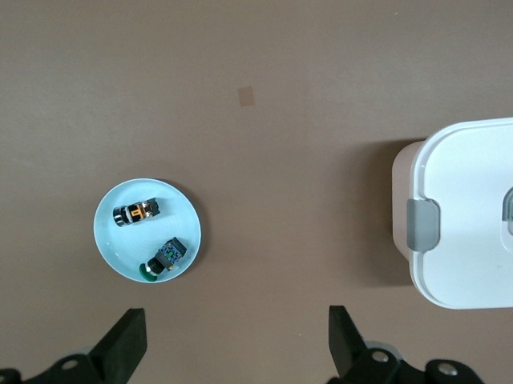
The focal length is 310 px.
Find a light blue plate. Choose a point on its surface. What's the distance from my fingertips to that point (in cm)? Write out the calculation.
Where the fingertips would meet: pixel (239, 312), depth ≈ 16.4 cm
Light blue plate: pixel (129, 246), depth ≈ 54.6 cm
Ahead = object depth − fingertip depth = 54.6 − 16.4 = 38.2 cm
Right of the fingertips ≈ -21.8 cm
Down from the fingertips ≈ 2.7 cm
Straight-line distance = √(ahead² + right² + down²) = √(38.2² + (-21.8)² + 2.7²) = 44.1 cm
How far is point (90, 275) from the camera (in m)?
0.562
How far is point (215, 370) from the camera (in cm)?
58.8
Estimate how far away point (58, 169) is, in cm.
53.1
